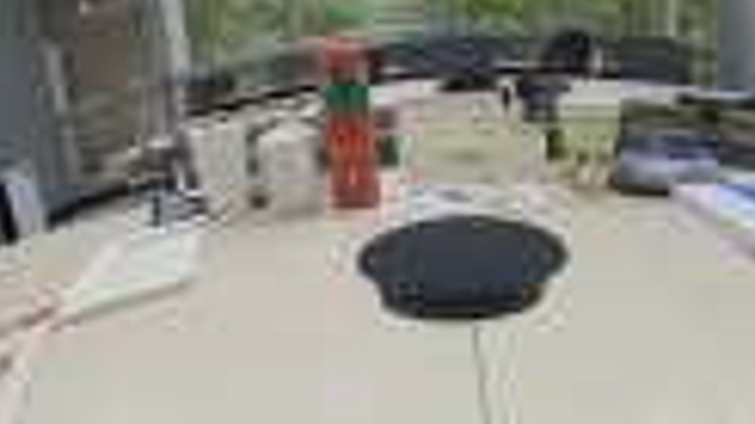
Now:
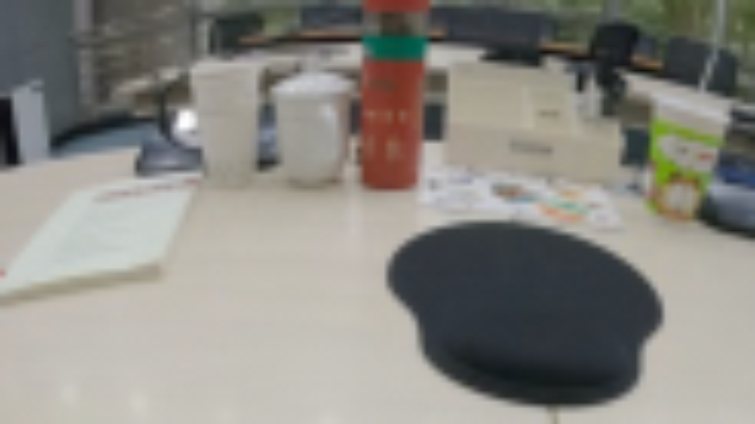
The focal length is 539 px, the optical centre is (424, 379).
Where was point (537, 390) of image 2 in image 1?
[459, 310]
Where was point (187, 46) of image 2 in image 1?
[164, 114]
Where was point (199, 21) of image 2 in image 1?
[173, 88]
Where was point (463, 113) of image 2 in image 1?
[412, 140]
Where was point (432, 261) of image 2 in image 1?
[389, 248]
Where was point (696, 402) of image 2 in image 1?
[588, 307]
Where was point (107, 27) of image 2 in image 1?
[85, 102]
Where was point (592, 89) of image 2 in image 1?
[515, 101]
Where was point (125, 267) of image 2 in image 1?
[163, 284]
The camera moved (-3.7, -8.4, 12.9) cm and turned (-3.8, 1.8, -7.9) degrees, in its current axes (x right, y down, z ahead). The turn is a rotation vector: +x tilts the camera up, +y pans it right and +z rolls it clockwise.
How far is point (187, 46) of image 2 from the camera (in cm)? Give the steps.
Match in image 1: (164, 114)
Lens distortion: too large to triangulate
Depth by eye ≈ 409.8 cm
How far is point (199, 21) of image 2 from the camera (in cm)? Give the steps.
Match in image 1: (173, 88)
Lens distortion: too large to triangulate
Depth by eye ≈ 394.6 cm
